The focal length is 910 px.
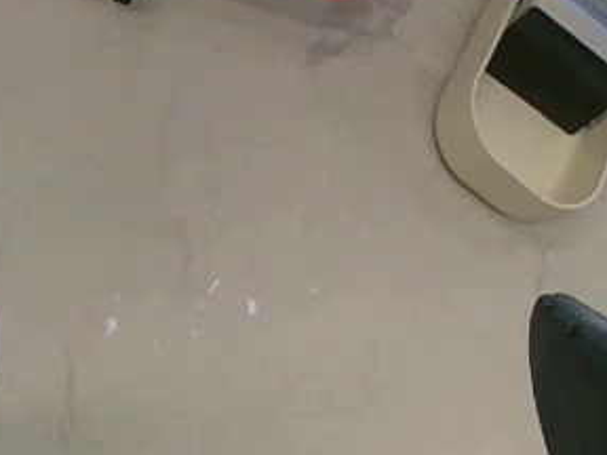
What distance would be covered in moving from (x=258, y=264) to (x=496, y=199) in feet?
0.495

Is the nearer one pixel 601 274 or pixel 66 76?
pixel 66 76

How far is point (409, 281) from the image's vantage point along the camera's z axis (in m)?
0.498

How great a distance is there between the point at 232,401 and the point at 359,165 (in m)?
0.147

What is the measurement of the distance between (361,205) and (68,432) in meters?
0.192

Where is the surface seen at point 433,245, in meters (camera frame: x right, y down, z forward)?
(0.072, 0.009, 0.510)

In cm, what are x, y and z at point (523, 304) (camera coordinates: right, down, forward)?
(12.8, 4.4, 53.2)

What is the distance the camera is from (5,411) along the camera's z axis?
0.388m

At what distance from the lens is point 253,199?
18.29 inches

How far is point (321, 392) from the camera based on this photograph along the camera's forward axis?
459 millimetres

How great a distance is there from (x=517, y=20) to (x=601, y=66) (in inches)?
2.29

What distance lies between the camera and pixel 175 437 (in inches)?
16.54

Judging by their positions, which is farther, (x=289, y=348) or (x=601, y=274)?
(x=601, y=274)

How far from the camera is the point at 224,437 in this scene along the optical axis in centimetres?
43.1

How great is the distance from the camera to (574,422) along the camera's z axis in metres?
0.126

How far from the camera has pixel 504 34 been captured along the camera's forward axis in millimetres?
530

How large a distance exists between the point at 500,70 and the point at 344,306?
0.184 meters

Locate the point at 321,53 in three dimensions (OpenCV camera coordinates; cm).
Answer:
(1.0, -9.8, 50.4)

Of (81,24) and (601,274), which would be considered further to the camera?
(601,274)

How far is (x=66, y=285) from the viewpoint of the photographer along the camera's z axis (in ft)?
1.348

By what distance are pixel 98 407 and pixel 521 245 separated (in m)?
0.266
